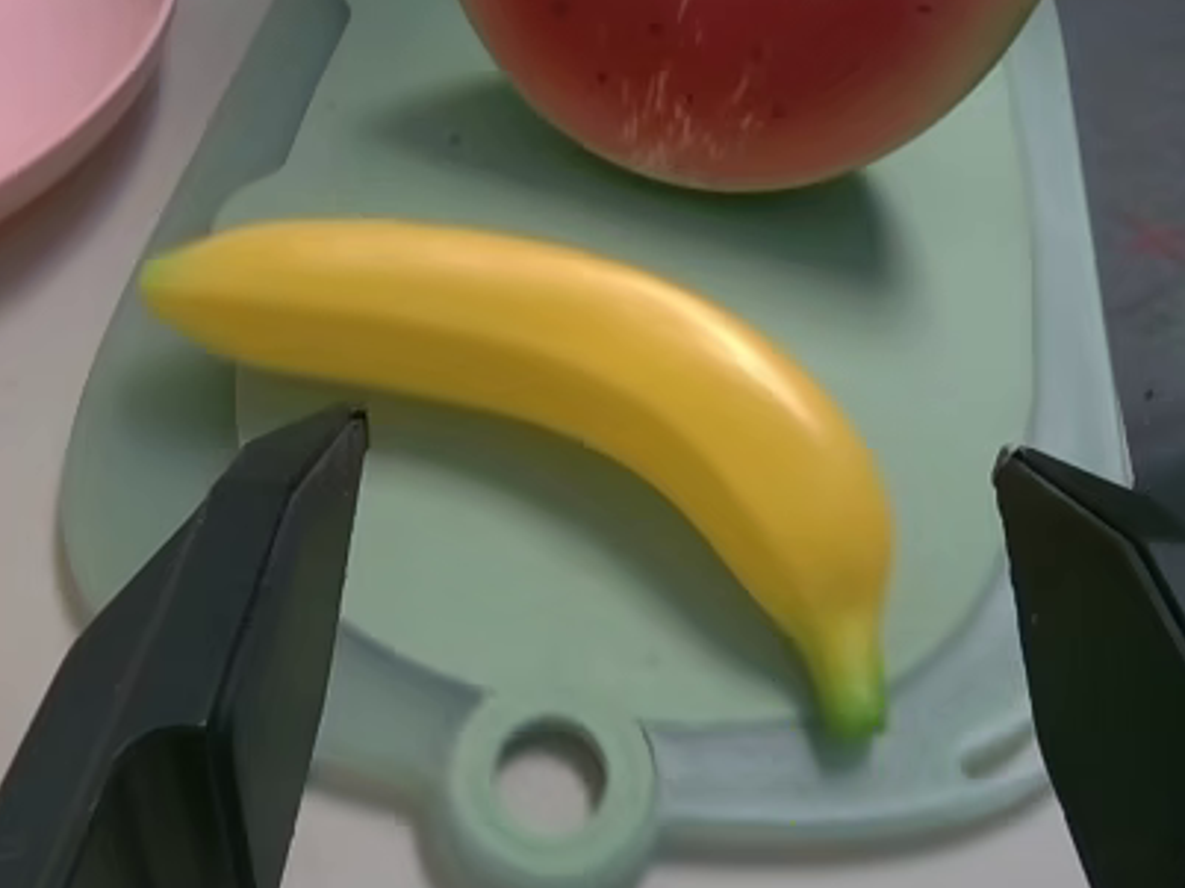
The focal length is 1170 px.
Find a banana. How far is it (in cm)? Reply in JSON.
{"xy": [558, 358], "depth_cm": 23.3}
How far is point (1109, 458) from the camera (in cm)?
26.5
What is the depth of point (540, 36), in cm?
27.9
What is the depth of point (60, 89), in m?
0.297
